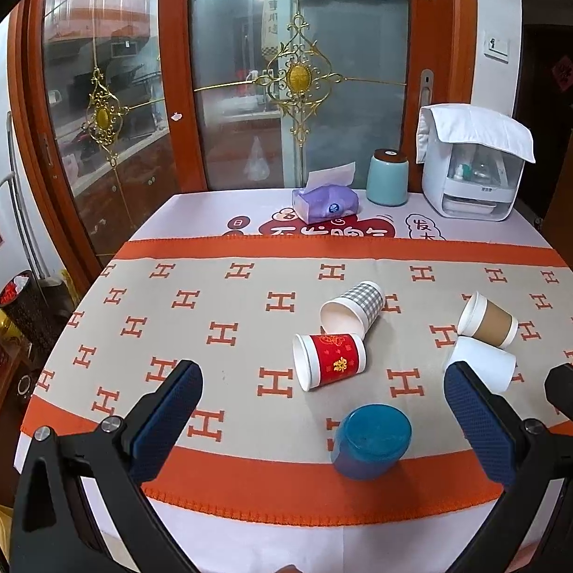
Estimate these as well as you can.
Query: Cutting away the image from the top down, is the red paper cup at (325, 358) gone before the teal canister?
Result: No
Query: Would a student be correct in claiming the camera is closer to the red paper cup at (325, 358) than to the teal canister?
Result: Yes
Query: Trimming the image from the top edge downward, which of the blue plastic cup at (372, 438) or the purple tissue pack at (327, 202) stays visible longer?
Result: The blue plastic cup
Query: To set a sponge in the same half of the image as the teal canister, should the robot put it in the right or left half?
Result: Right
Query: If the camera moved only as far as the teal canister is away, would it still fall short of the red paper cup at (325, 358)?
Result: No
